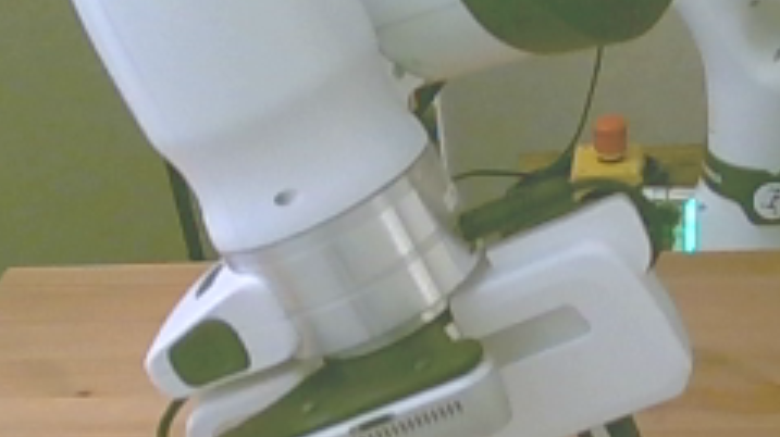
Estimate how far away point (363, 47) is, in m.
0.43
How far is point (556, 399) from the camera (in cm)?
49.1
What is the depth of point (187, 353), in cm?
47.1
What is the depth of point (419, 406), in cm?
49.5
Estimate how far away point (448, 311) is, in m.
0.47
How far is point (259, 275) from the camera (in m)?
0.45
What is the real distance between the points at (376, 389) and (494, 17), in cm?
15.0
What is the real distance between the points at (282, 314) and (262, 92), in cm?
8.2
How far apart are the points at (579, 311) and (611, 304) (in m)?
0.01
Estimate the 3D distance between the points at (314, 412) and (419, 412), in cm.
4.2
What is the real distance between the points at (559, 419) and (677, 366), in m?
0.05
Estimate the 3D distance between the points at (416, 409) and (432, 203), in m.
0.09
